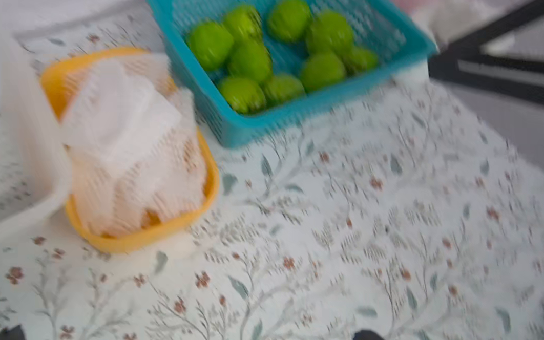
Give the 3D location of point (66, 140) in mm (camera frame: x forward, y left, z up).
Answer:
(294, 196, 27)

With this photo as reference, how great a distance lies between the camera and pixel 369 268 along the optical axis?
1.471 ft

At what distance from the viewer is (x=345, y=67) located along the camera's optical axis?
551mm

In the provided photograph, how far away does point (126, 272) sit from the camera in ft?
1.149

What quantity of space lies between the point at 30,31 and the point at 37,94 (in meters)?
0.254

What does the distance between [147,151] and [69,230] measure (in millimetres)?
127

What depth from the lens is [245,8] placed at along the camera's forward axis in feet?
1.714

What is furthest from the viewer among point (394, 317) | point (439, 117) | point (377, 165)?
point (439, 117)

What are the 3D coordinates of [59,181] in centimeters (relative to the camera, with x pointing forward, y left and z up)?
(26.8, 18.6, -1.0)

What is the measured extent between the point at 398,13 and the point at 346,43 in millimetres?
80

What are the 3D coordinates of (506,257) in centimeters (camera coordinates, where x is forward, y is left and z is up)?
(52.2, -28.5, -10.2)

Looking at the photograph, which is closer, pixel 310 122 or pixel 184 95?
pixel 184 95

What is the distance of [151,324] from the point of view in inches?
13.21

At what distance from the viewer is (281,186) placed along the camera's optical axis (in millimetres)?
464

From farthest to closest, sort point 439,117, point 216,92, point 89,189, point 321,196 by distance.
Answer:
point 439,117 > point 321,196 > point 216,92 > point 89,189

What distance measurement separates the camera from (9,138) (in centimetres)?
36.8

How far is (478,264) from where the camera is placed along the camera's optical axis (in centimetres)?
50.2

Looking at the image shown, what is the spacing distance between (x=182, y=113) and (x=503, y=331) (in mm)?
429

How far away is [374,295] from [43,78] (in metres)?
0.452

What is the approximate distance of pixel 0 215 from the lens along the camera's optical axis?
32.6 cm

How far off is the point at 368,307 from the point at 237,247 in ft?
0.514
